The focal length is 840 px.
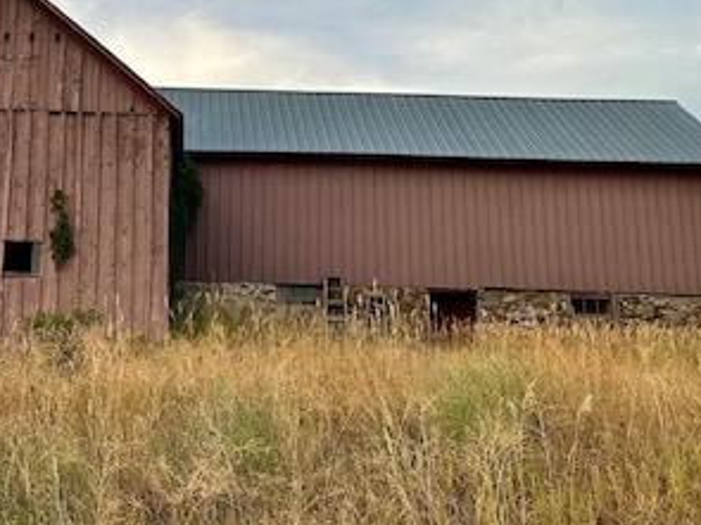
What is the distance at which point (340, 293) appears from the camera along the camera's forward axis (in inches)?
798

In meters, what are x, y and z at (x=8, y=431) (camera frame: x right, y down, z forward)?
(-2.23, 1.11, 5.28)

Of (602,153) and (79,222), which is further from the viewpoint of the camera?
(602,153)

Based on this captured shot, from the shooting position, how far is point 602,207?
2156 centimetres

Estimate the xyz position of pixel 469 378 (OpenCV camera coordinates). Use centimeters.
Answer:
(84, 85, 658)

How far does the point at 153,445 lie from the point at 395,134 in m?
17.2

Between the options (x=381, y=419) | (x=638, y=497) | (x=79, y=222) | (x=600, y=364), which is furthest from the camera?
(x=79, y=222)

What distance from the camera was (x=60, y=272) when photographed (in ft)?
45.6

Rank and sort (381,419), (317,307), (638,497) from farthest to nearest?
(317,307)
(381,419)
(638,497)

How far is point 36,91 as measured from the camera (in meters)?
14.0

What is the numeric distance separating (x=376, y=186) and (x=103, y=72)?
8249 mm

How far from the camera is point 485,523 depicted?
405cm

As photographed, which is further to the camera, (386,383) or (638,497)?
(386,383)

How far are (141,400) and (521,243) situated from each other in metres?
16.0

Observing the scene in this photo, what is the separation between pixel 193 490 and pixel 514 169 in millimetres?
17898

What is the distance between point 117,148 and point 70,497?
1083 cm

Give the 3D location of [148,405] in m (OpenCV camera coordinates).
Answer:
(-1.50, 1.05, 6.14)

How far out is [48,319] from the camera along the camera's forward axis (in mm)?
12192

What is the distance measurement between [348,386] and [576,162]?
614 inches

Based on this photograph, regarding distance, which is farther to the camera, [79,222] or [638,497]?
[79,222]

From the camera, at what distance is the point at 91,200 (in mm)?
14130

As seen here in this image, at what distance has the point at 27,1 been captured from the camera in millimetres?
13996

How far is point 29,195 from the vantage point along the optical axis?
1388 centimetres
